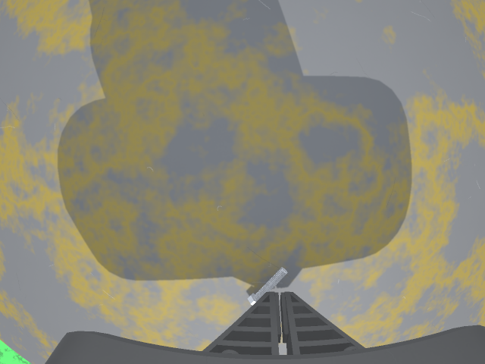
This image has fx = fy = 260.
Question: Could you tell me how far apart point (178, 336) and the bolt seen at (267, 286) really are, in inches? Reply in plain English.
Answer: distance from point (178, 336) to the bolt seen at (267, 286) is roughly 2.3 inches

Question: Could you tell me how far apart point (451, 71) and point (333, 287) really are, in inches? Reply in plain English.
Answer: distance from point (451, 71) to point (333, 287) is roughly 5.1 inches

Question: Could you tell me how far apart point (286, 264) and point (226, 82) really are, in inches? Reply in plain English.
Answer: distance from point (286, 264) to point (226, 82) is roughly 3.3 inches

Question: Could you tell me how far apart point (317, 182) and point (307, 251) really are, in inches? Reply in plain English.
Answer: distance from point (317, 182) to point (307, 251) is roughly 1.3 inches

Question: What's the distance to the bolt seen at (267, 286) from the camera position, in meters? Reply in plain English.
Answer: Along the camera's viewing axis, the bolt seen at (267, 286) is 0.112 meters out.

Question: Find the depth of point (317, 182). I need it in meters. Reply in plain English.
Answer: From the lens, point (317, 182) is about 0.107 meters away.

